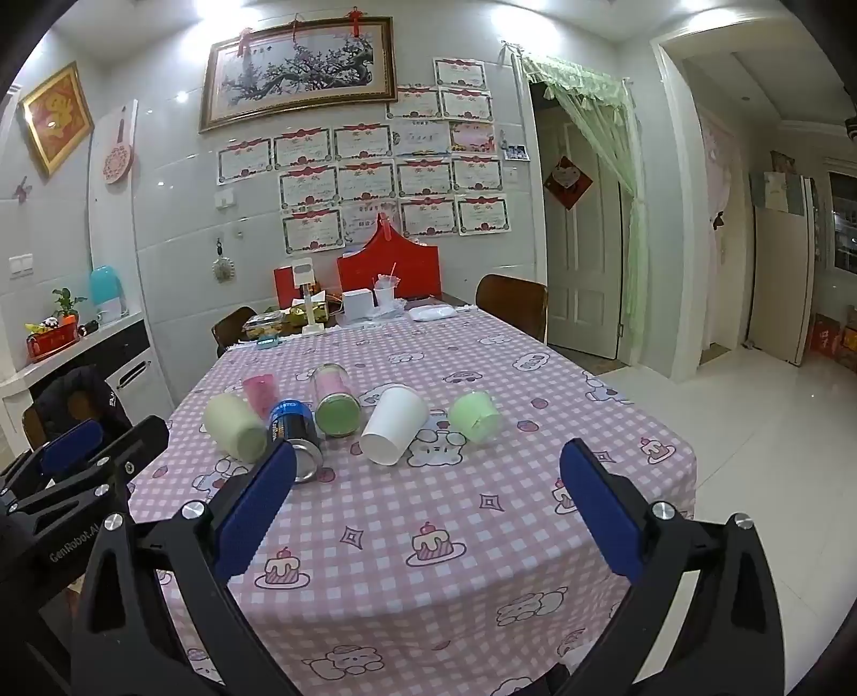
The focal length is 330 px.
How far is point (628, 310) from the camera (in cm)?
206.8
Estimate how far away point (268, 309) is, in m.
1.392
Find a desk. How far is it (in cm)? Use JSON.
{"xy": [428, 589], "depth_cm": 22.0}
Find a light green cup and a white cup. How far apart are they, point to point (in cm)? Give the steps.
Light green cup: pixel (475, 417), depth ≈ 39.1 cm
White cup: pixel (393, 425), depth ≈ 38.3 cm
Gap in the image plane ≈ 9.8 cm
Depth gap = 39.1 - 38.3 = 0.8 cm
Total distance = √(gap in the image plane² + depth gap²) = √(9.8² + 0.8²) = 9.8 cm
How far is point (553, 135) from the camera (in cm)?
206.0
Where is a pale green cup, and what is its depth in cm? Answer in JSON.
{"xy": [235, 426], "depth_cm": 37.0}
